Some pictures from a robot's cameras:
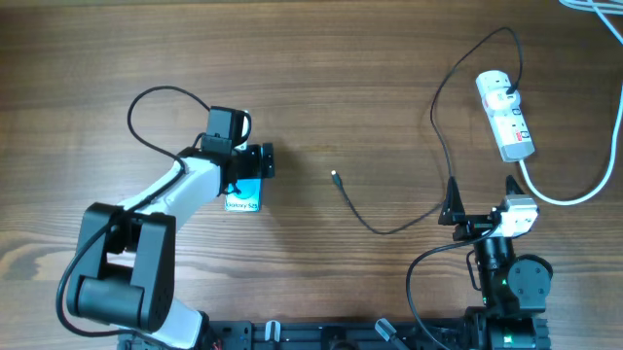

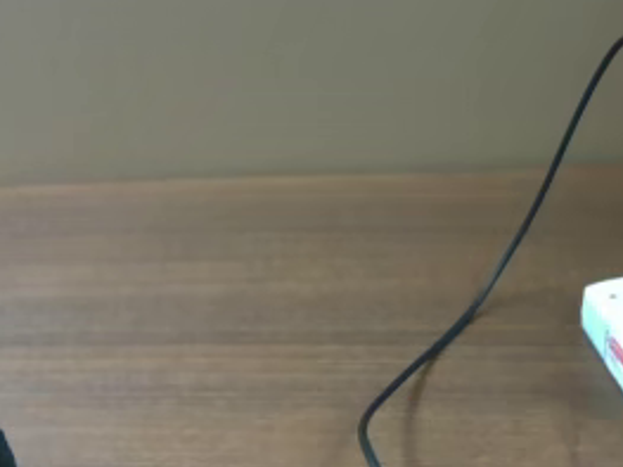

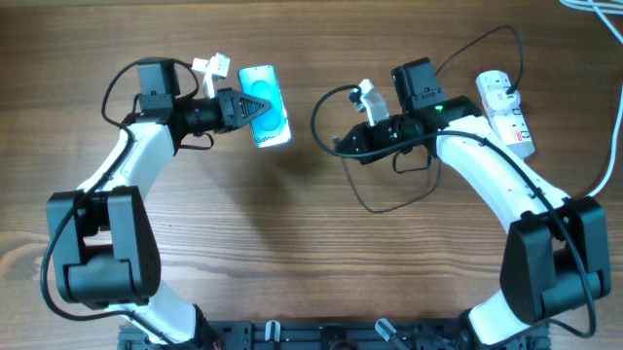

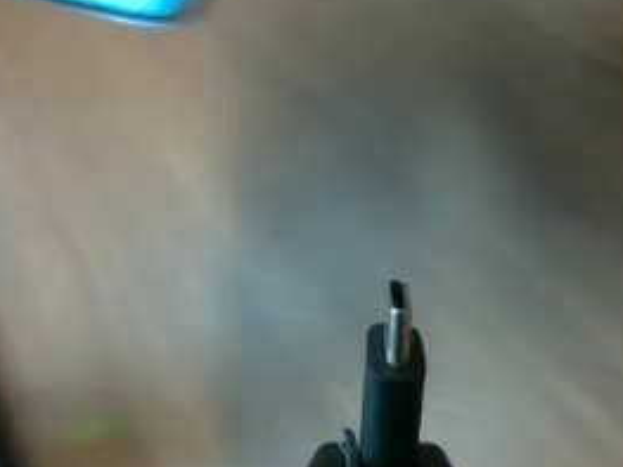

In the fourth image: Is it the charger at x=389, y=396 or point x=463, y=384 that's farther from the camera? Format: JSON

{"result": "point x=463, y=384"}

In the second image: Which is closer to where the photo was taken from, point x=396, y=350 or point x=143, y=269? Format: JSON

{"result": "point x=396, y=350"}

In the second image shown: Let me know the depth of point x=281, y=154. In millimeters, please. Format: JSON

{"result_mm": 634}

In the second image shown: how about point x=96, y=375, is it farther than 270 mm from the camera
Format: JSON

{"result": true}

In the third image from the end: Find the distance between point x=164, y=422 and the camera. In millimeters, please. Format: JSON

{"result_mm": 388}

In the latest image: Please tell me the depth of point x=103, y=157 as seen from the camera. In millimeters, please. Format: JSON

{"result_mm": 401}

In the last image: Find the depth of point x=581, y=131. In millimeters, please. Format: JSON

{"result_mm": 212}

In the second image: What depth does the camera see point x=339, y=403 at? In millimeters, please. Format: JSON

{"result_mm": 384}

